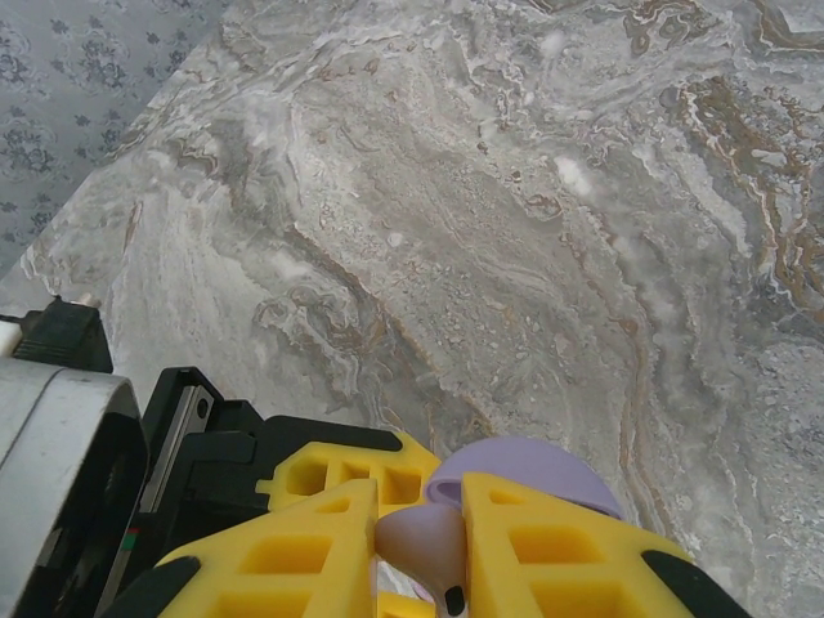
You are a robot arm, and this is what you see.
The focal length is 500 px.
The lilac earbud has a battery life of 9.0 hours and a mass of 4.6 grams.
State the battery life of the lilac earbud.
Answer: The lilac earbud has a battery life of 9.0 hours.
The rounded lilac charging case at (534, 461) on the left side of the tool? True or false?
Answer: False
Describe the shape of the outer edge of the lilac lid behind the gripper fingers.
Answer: Rounded, like a dome
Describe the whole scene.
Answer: Yellow gripper fingers hold a small lilac earbud in front of a rounded lilac case, with another yellow and black gripper close by. Below them is a glossy grey surface with white and brown marble-like veins. A silver and black device sits at the left, and a grey floral pattern shows in the upper left corner.
